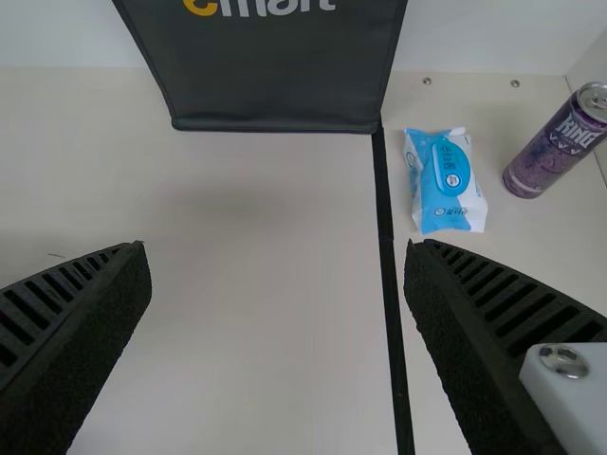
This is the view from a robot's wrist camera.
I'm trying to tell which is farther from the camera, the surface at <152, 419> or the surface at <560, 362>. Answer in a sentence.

Given the surface at <152, 419> and the surface at <560, 362>, the farther one from the lens is the surface at <152, 419>.

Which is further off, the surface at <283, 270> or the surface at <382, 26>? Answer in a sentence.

Of the surface at <283, 270> and the surface at <382, 26>, the camera is farther from the surface at <283, 270>.

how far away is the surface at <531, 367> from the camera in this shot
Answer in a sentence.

The camera's distance to the surface at <531, 367> comes out to 62 mm.

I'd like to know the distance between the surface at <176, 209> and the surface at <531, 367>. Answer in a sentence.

The surface at <531, 367> lies at a distance from the surface at <176, 209> of about 470 mm.

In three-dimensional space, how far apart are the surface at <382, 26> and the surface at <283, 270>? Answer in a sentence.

In the real scene, the surface at <382, 26> and the surface at <283, 270> are separated by 292 mm, point to point.

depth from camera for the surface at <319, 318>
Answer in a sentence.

The distance between the lens and the surface at <319, 318> is 428 mm.

